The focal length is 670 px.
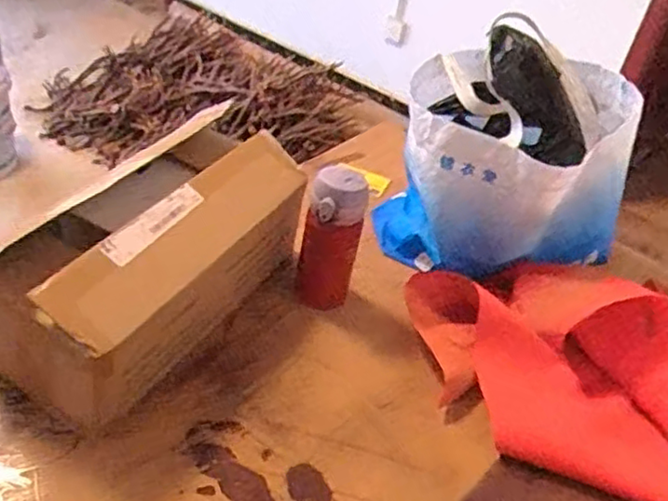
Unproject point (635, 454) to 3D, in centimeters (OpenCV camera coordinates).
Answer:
(30.6, 20.8, 69.3)

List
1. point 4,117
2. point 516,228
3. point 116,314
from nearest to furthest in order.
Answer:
1. point 116,314
2. point 516,228
3. point 4,117

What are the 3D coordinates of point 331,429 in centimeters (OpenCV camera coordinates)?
(-0.3, 17.9, 66.8)

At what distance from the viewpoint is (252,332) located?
2.433 ft

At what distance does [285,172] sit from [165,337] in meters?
0.245

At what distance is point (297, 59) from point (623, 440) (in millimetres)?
2357

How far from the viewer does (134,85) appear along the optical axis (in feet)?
8.645

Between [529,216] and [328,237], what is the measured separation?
0.234 m

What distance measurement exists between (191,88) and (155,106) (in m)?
0.186

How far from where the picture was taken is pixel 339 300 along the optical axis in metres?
0.796

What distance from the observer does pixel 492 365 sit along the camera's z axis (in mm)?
722

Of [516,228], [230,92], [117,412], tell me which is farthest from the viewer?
[230,92]

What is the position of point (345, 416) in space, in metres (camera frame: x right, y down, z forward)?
(0.011, 0.170, 0.682)

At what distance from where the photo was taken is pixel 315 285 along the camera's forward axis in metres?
0.782

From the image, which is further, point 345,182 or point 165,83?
point 165,83

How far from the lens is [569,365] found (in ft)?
2.442

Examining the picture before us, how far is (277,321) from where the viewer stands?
0.766 metres

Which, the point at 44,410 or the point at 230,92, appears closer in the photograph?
the point at 44,410

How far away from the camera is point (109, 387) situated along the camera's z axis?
579mm

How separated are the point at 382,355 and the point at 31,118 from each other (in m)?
2.181

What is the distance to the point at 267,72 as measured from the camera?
8.844ft

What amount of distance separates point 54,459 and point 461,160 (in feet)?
1.739

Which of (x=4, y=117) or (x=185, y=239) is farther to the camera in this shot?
(x=4, y=117)
